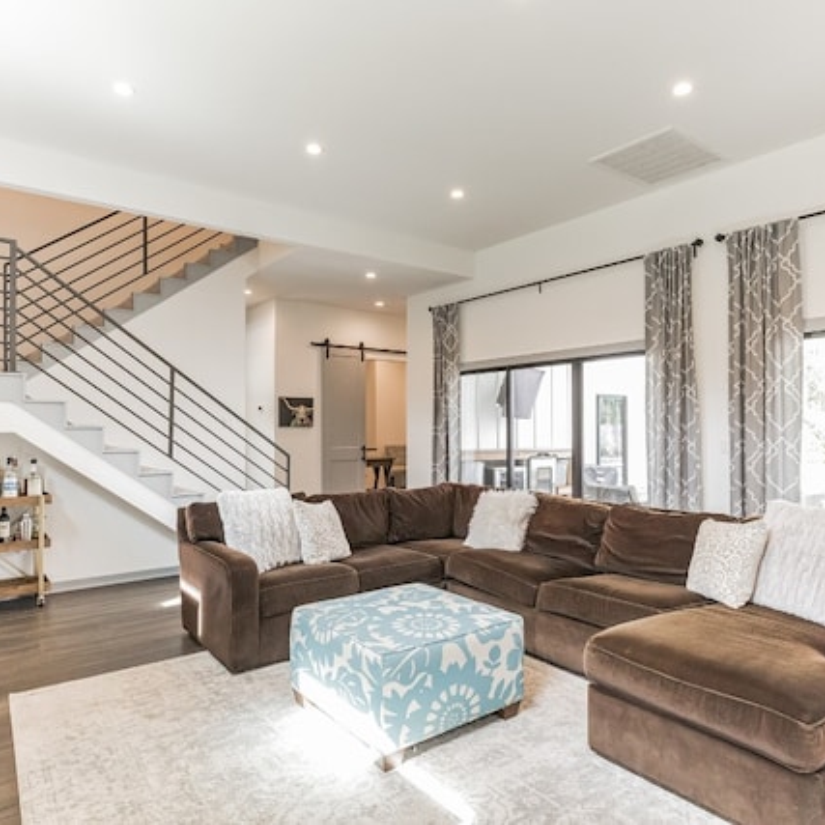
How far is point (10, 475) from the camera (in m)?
4.678
